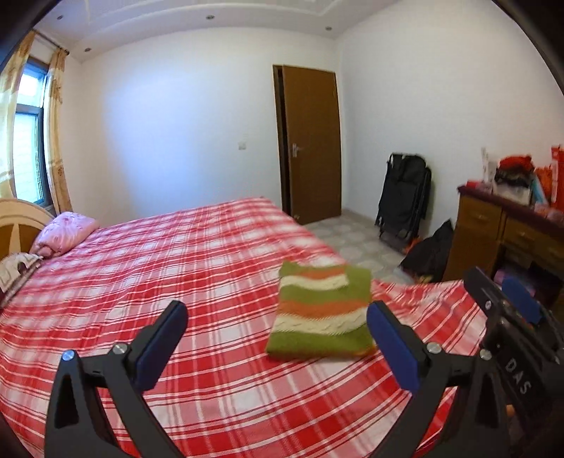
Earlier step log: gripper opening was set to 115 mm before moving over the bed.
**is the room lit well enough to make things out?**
Yes, the room is bright and easy to see.

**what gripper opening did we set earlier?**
115 mm

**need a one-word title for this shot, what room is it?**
Bedroom

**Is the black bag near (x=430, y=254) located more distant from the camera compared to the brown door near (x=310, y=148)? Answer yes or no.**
No.

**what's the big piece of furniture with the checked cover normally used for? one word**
Sleeping

